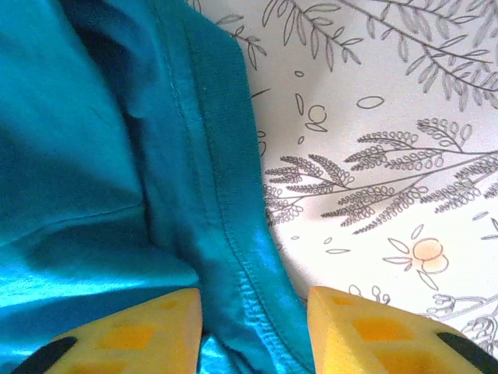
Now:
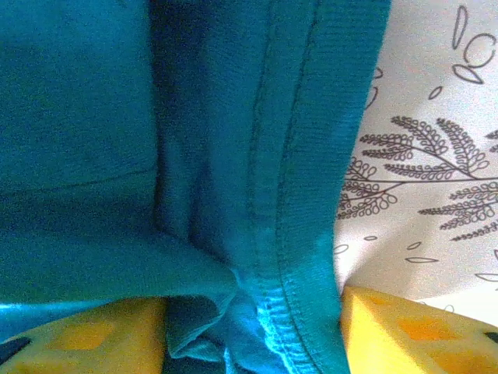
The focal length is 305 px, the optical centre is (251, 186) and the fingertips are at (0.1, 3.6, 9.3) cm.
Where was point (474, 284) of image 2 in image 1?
[386, 267]
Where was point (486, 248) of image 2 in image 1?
[381, 237]
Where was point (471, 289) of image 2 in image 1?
[386, 272]
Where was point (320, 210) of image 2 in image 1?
[251, 216]
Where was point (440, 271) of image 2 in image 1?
[355, 259]
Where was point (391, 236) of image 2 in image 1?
[309, 235]
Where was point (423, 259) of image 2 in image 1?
[339, 250]
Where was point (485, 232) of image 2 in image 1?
[375, 226]
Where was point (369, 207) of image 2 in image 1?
[286, 216]
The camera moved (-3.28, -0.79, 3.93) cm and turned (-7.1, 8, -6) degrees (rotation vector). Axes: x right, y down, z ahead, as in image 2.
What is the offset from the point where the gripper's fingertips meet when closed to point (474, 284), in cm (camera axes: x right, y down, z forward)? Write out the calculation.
Match in image 1: (386, 267)
Lens distortion: small
Corrected for the turn = (386, 267) rotated by (7.1, -8, 6) degrees = (329, 235)
Shift in x = 329 - 474 = -145 px
Pixels from centre = 329 - 251 = 78 px
Depth = (focal length * move right - pixels from centre * move ahead) / shift = (305 * (-3.28) - 78 * 3.93) / (-145) = (-1000.4 - 306.54) / (-145) = -1306.94 / (-145) = 9.0 cm
Right of the camera = (x - centre x) * depth / focal length = (474 - 251) * 9.0 / 305 = 6.6 cm
Down from the camera = (y - centre y) * depth / focal length = (284 - 186) * 9.0 / 305 = 2.9 cm
Offset = (right, down, depth) - fingertips = (6.6, 2.9, 9.0) - (0.1, 3.6, 9.3) = (6.5, -0.7, -0.3) cm
Between the fingers? no
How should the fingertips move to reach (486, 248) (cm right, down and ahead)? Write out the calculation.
Match in image 1: (381, 237)
Lens distortion: small
Corrected for the turn = (381, 237) rotated by (7.1, -8, 6) degrees = (328, 208)
Shift in x = 328 - 486 = -158 px
Pixels from centre = 328 - 251 = 77 px
Depth = (focal length * move right - pixels from centre * move ahead) / shift = (305 * (-3.28) - 77 * 3.93) / (-158) = (-1000.4 - 302.61) / (-158) = -1303.01 / (-158) = 8.2 cm
Right of the camera ~ 6.5 cm
Down from the camera ~ 1.7 cm
Offset = (right, down, depth) - fingertips = (6.5, 1.7, 8.2) - (0.1, 3.6, 9.3) = (6.4, -1.9, -1.1) cm
Between the fingers? no
